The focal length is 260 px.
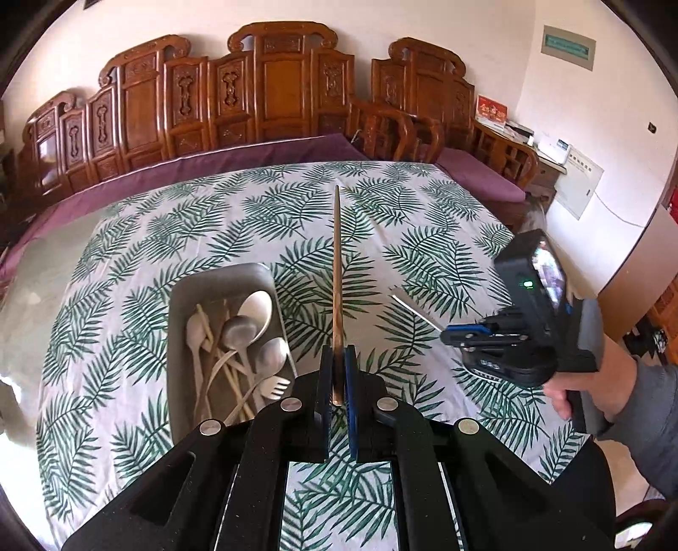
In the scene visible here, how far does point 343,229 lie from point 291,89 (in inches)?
39.17

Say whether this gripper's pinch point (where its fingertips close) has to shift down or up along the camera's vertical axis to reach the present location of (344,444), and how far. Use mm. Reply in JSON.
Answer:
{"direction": "down", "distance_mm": 115}

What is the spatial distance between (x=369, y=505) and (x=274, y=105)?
4.438ft

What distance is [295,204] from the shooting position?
0.479m

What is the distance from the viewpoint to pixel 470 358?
0.701 ft

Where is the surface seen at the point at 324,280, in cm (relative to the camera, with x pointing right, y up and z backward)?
(-1.9, 1.1, -35.5)

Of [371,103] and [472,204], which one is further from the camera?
[371,103]

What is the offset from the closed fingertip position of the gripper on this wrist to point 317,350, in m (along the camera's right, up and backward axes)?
(-0.023, -0.034, -0.154)

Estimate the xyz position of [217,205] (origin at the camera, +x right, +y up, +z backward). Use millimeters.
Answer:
(-241, 165, -461)

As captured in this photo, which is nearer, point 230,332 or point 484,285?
point 230,332

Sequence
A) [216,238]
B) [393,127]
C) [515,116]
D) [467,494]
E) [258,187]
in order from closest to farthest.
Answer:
[467,494] < [216,238] < [258,187] < [393,127] < [515,116]

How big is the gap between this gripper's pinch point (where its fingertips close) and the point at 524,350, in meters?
0.156

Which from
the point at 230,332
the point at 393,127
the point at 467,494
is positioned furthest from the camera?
the point at 393,127

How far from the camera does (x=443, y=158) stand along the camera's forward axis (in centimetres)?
105.2

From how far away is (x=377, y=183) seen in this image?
22.52 inches

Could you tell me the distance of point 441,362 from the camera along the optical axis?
0.286 metres

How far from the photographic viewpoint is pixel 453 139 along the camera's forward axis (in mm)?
1284

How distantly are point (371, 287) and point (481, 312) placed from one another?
0.170 m

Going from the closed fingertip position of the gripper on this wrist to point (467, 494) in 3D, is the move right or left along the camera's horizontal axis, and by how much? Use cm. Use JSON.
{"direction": "right", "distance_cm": 3.2}

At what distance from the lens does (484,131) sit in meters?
1.163

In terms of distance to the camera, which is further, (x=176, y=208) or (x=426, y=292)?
(x=176, y=208)

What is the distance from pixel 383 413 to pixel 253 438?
0.040m

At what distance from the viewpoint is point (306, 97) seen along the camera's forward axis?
98.4 centimetres

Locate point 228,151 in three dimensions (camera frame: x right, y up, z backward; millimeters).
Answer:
(-481, 600, -951)

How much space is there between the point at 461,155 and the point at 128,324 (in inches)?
60.06

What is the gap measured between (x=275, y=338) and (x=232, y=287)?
94mm

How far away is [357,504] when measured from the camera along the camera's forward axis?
0.178 m
